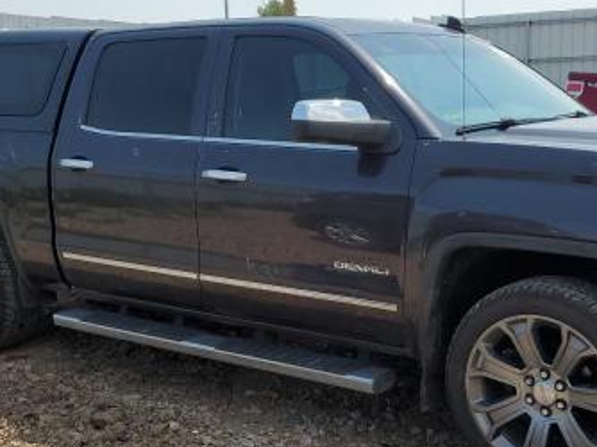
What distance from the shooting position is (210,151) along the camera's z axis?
4528 mm

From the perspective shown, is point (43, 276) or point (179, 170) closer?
point (179, 170)

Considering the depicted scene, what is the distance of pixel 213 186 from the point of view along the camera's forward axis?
4475mm

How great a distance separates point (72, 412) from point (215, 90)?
1764 mm

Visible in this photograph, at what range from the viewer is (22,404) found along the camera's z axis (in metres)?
5.03

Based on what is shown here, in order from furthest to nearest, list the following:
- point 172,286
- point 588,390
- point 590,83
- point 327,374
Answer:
point 590,83 → point 172,286 → point 327,374 → point 588,390

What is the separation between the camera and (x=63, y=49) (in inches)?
216

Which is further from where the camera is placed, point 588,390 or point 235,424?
point 235,424

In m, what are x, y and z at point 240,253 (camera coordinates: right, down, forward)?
(-0.27, 0.14, 4.43)

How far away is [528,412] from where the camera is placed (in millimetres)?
3590

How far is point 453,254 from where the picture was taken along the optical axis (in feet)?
12.2

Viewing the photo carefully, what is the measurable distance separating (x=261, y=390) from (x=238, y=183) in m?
1.22

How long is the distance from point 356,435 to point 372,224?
1067 millimetres

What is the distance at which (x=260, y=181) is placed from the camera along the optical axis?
14.1 feet

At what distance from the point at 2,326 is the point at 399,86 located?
9.97 feet

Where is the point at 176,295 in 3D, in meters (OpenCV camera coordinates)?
(-0.61, 0.37, 4.84)

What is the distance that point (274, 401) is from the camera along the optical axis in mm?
4832

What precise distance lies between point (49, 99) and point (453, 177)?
268 cm

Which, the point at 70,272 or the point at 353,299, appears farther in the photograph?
the point at 70,272

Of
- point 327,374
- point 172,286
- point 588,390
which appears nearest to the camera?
point 588,390

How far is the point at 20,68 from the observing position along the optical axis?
5658 millimetres

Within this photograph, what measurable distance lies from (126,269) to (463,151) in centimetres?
207

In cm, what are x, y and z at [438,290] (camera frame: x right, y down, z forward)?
(57, 27, 377)
